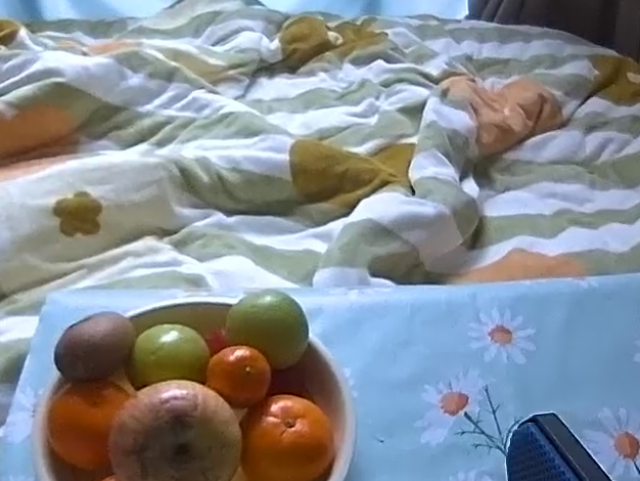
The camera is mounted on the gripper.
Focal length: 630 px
1. Edge to edge, how wide is the kiwi at (93,348)?
a: 6 mm b: 13 mm c: 26 mm d: 54 mm
d
